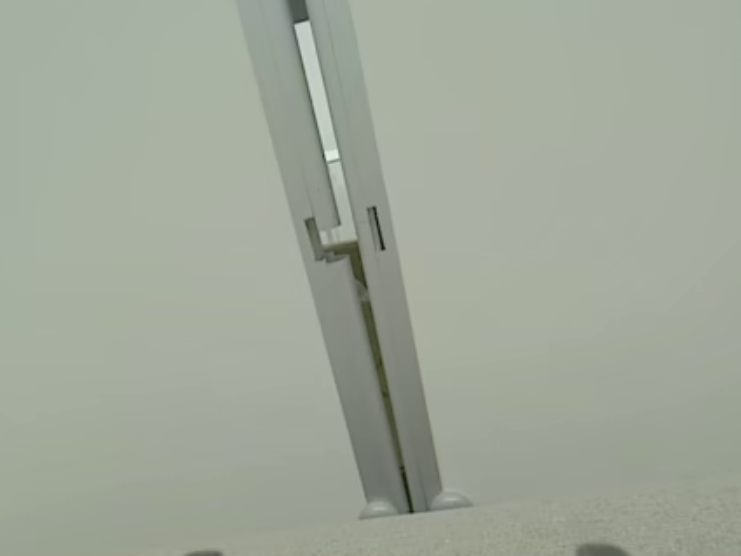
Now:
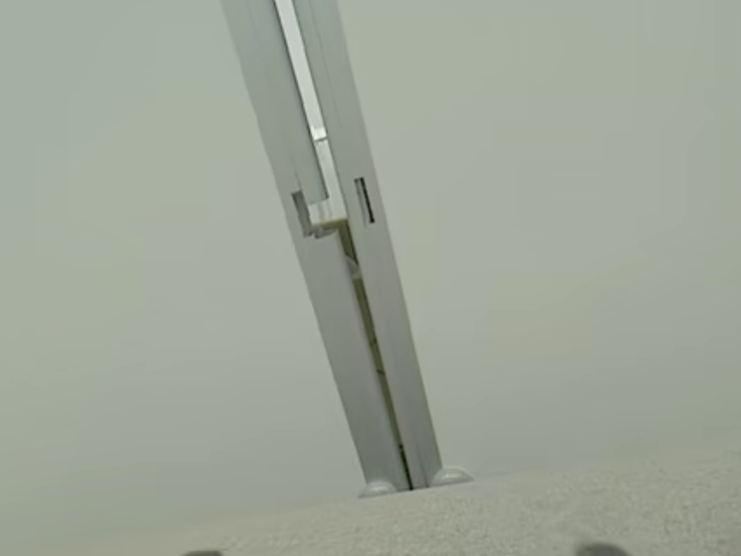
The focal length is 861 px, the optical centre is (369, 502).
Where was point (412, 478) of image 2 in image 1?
[413, 501]
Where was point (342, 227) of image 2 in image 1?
[353, 251]
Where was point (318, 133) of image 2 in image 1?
[331, 154]
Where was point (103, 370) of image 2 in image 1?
[112, 382]
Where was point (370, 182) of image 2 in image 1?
[382, 209]
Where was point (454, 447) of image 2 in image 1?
[454, 472]
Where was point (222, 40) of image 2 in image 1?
[242, 67]
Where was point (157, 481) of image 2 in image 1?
[160, 494]
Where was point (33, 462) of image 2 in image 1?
[39, 471]
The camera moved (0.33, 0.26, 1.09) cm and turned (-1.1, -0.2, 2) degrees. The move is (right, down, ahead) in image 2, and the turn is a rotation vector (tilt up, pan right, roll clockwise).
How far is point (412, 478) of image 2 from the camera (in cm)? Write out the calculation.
Same point in image 1: (413, 501)
Lens distortion: small
Corrected for the turn = (413, 501) rotated by (1.1, 0.2, -2) degrees = (416, 483)
Parallax in y = 483 - 478 = 5 px, too small to triangulate
Estimated depth ≈ 81.8 cm
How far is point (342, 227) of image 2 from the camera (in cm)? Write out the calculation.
Same point in image 1: (353, 251)
Lens distortion: small
Corrected for the turn = (353, 251) rotated by (1.1, 0.2, -2) degrees = (347, 234)
Parallax in y = 234 - 227 = 7 px, too small to triangulate
Estimated depth ≈ 71.9 cm
